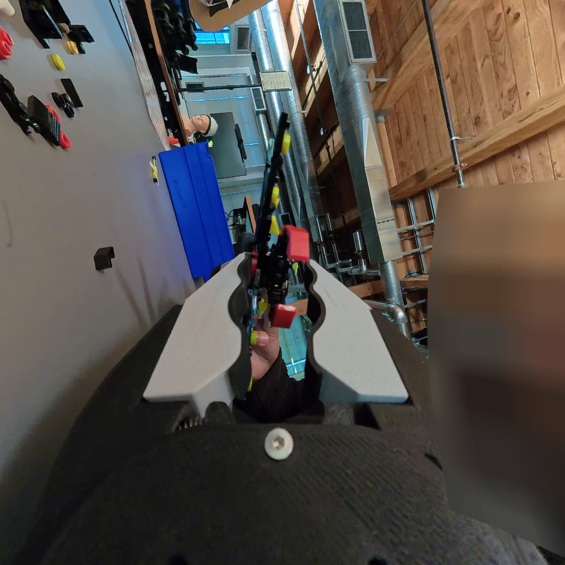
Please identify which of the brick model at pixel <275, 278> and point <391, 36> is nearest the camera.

the brick model at pixel <275, 278>

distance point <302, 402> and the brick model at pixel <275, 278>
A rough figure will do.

32 centimeters

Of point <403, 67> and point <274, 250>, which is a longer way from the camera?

point <403, 67>

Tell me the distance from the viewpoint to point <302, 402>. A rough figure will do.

39 centimeters

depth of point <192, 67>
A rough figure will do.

301 centimeters

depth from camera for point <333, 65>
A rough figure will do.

288 centimeters

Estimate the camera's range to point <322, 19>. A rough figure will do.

288 centimeters

